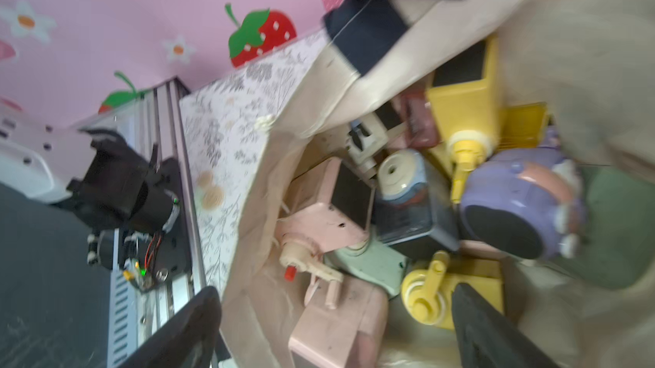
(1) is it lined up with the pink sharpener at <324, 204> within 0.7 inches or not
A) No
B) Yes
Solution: A)
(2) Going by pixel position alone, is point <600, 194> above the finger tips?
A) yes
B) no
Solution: A)
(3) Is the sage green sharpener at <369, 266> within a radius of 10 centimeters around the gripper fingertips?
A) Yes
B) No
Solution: B)
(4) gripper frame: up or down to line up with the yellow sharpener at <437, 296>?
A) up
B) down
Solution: B)
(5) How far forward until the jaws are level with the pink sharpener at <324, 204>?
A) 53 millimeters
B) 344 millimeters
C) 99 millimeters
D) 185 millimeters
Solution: C)
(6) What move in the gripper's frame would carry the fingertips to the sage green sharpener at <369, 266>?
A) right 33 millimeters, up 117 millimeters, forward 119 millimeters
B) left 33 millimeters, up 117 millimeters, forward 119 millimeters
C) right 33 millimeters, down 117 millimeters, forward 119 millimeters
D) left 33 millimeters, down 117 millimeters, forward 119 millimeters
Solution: C)
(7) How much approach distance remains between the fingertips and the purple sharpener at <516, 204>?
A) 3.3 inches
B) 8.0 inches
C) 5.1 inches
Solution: A)
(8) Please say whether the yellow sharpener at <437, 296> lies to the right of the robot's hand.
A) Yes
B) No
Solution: A)
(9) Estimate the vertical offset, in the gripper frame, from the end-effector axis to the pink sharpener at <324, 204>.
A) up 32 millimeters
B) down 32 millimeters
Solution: B)
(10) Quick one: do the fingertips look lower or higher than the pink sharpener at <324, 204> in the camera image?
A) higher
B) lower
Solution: B)
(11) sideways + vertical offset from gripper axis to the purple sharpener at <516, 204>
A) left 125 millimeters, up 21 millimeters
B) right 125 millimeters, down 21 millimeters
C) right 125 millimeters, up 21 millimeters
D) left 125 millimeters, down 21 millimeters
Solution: B)
